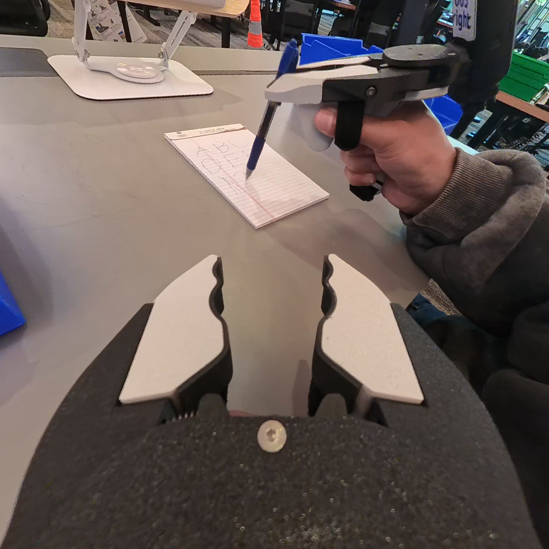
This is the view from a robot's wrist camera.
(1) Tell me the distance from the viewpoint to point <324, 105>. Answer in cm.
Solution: 19.7 cm
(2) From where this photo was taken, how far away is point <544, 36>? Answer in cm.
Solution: 338.7 cm
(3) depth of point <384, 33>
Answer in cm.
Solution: 290.6 cm
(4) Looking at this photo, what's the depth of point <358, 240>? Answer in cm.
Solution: 27.8 cm
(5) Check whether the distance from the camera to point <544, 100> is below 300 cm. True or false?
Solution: true
